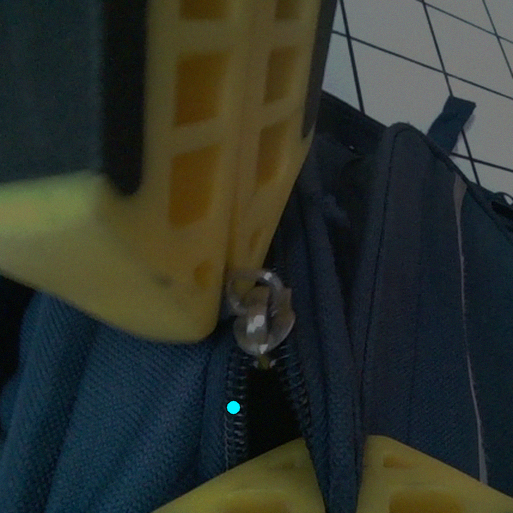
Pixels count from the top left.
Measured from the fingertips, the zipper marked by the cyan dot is 27 mm away.
